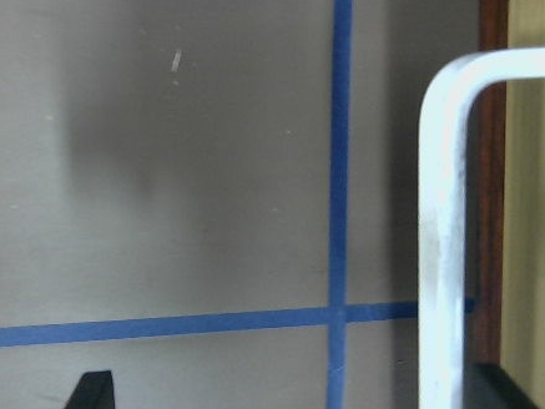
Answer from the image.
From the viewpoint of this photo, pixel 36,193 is twenty-seven centimetres away.
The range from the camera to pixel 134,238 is twenty-nine centimetres.
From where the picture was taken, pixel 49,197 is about twenty-seven centimetres away.
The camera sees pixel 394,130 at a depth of thirty-one centimetres.
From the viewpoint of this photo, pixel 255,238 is thirty centimetres away.
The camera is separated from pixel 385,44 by thirty centimetres.
